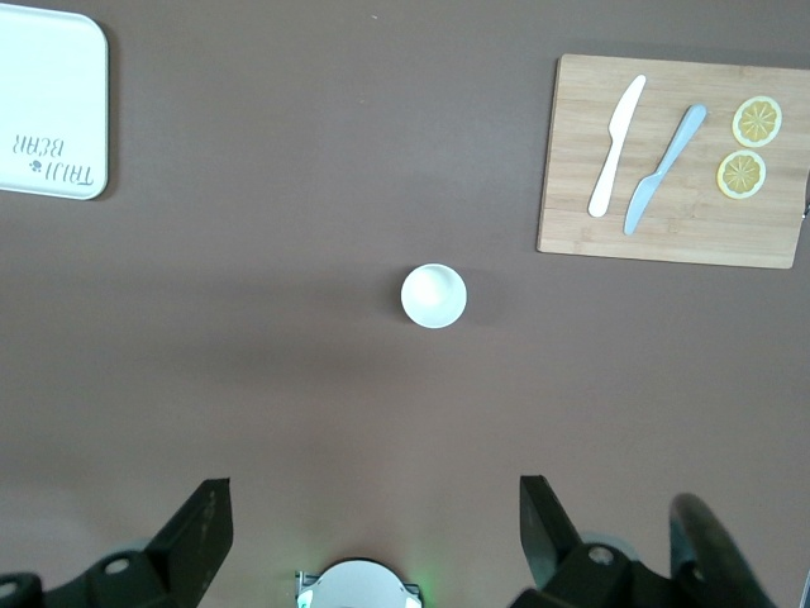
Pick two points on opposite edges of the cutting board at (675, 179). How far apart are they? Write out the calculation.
Real span: about 23.9 cm
Endpoints: (670, 260), (683, 63)
Span in pixels = sqrt((683 - 670)^2 + (260 - 63)^2) = 197 px
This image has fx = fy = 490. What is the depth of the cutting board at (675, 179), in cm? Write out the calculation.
Depth = focal length * real span / span in pixels = 490 * 23.9 / 197 = 59.4 cm
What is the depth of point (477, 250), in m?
0.645
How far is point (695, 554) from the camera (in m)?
0.106
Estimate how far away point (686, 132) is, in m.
0.594
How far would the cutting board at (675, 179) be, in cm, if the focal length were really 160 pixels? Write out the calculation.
Depth = focal length * real span / span in pixels = 160 * 23.9 / 197 = 19.4 cm
